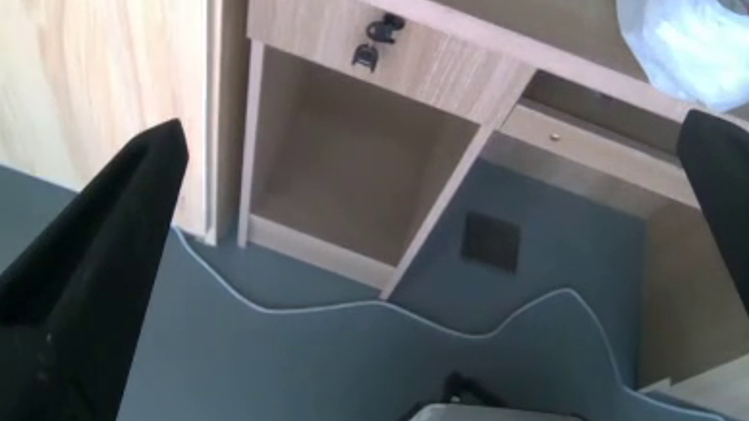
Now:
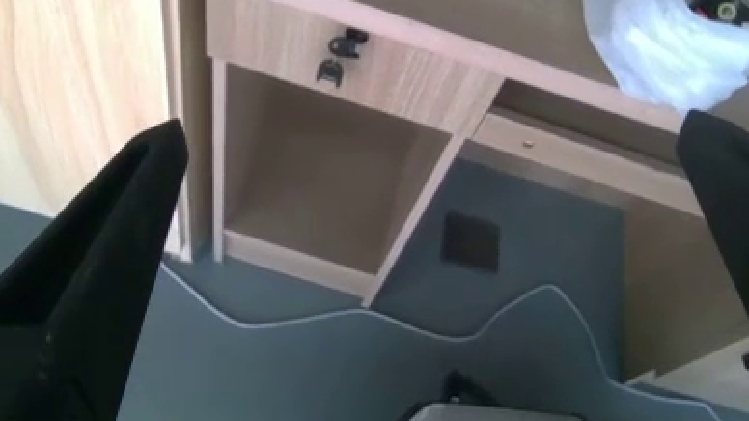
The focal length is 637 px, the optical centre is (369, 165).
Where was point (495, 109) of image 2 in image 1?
[524, 100]
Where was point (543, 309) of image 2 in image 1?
[560, 313]
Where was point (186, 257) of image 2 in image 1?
[210, 240]
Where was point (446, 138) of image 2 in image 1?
[475, 128]
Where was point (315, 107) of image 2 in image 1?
[347, 93]
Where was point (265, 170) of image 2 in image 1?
[292, 159]
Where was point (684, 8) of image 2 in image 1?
[714, 3]
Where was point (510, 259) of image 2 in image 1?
[529, 261]
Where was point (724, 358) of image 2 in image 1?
[740, 368]
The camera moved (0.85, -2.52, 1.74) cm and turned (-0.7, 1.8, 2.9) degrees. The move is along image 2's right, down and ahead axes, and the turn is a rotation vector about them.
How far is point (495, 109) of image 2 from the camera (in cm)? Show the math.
Match in image 1: (524, 100)
Lens distortion: small
Without the rotation = (524, 100) rotated by (0.7, -1.8, -2.9) degrees = (500, 85)
Parallax in y = 85 - 109 = -24 px
Pixels from centre = 85 - 165 = -80 px
Depth = (focal length × move down - pixels from centre × move ahead) / parallax = (637 × (-2.52) - (-80) × 1.74) / (-24) = (-1605.24 - (-139.2)) / (-24) = -1466.04 / (-24) = 61.1 cm
